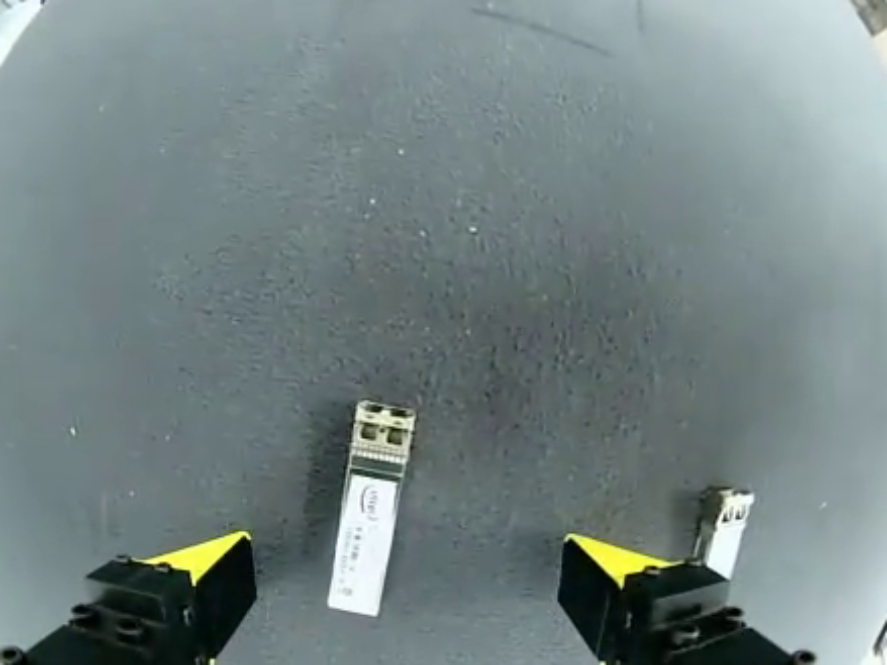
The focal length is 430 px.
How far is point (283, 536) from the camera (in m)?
0.109
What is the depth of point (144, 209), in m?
0.109
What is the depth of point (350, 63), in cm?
10.8
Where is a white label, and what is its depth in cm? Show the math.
Location: (366, 532)
Edges: (338, 541), (388, 549)
Size in the image = √((388 − 338)² + (549 − 541)²) = 51 px
Actual size ≈ 1.3 cm
Depth = focal length × actual size ÷ size in the image = 430 × 1.3 ÷ 51 = 11.0 cm
